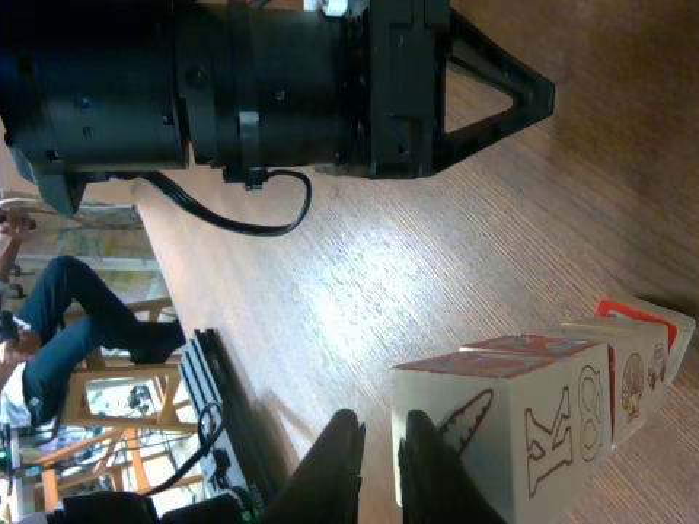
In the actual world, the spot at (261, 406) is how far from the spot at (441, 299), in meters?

About 0.230 m, straight-line.

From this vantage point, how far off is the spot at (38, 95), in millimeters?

Approximately 144 mm.

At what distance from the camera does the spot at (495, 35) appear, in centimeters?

Its depth is about 25.9 cm.

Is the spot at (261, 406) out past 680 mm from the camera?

no

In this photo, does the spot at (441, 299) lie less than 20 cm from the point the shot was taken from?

no

